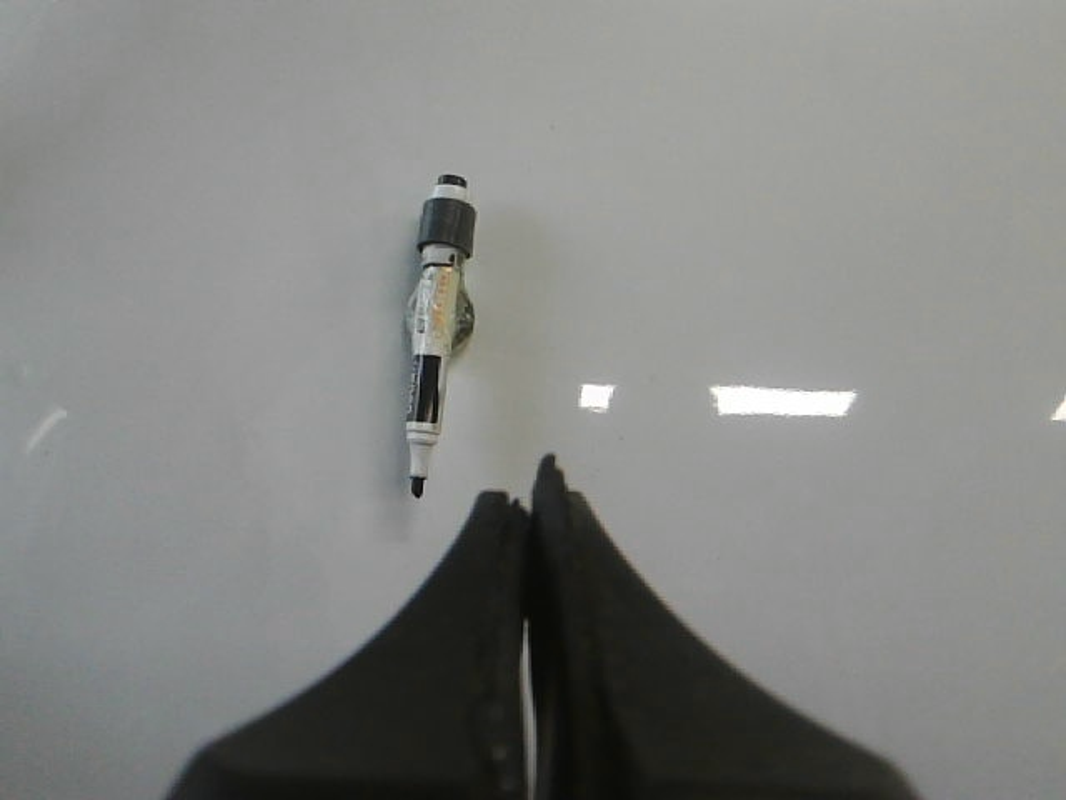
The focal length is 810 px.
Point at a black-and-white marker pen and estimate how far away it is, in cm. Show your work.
Pixel: (437, 332)
Edges: (438, 436), (442, 176)
Apparent size = √((442 − 438)² + (436 − 176)²) = 260 px
Actual size ≈ 10.6 cm
Distance = focal length × actual size ÷ apparent size = 810 × 10.6 ÷ 260 = 33.0 cm
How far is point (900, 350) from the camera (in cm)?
37.3
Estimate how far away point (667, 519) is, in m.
0.362
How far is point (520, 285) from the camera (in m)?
0.378
